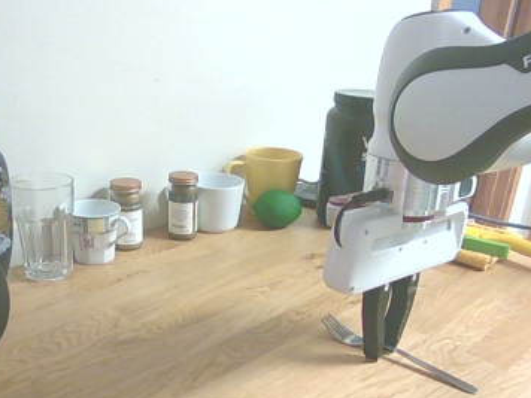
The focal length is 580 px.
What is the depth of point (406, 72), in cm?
44.9
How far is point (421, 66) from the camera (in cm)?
43.1
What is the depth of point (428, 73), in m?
0.423
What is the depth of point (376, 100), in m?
0.561
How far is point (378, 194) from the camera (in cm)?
56.1
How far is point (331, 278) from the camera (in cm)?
56.6
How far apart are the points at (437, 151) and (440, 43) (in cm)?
14.1
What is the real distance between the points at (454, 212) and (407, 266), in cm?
8.7
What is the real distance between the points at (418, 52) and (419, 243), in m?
0.193
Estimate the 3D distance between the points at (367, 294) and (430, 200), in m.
0.119
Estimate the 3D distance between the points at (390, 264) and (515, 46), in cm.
24.8
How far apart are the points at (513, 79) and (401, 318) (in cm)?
32.1
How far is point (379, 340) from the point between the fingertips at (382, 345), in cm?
3.1
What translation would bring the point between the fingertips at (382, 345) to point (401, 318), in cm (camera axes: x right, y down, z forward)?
1.9, -3.1, -0.9
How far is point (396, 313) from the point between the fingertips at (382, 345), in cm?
3.9
